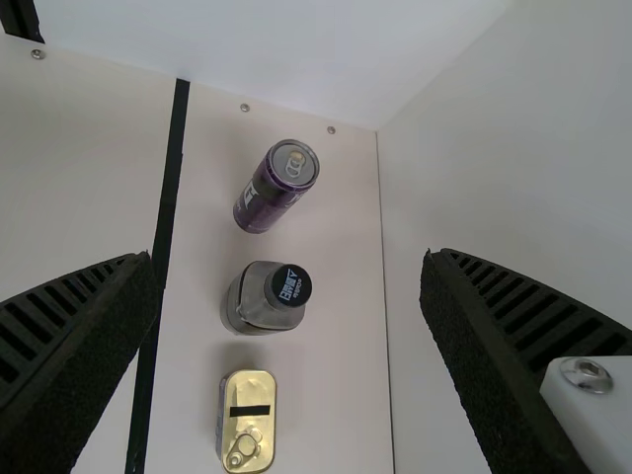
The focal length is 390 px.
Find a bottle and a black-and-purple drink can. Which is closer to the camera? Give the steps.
Bottle: at (264, 301), depth ≈ 35.0 cm
Black-and-purple drink can: at (288, 170), depth ≈ 38.9 cm
Depths: 35.0 < 38.9
Closer: bottle
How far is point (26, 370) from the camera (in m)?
0.062
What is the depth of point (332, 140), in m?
0.615
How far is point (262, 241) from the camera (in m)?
0.516
